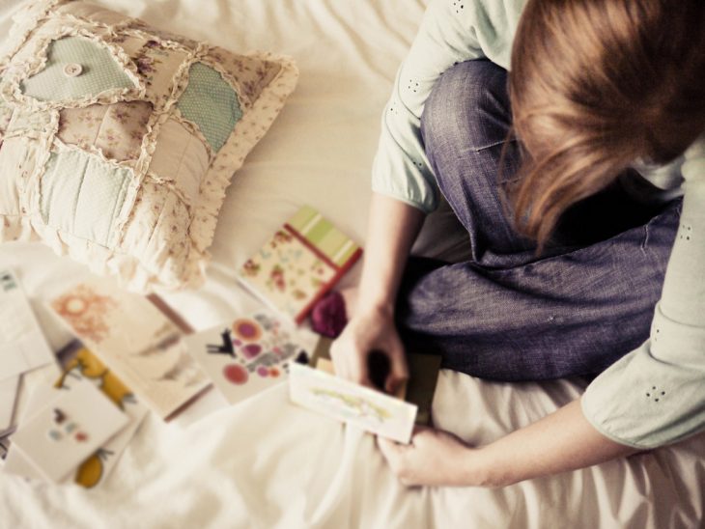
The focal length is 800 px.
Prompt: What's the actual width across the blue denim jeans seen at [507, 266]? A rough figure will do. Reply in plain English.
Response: My estimate is 40 cm.

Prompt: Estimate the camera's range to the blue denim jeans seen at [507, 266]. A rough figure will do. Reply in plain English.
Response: About 107 cm from the camera.

